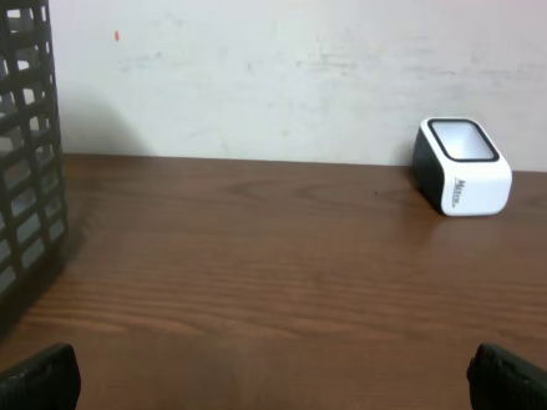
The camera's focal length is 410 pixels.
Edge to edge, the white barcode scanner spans 4 in.
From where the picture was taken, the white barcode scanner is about 18 in away.
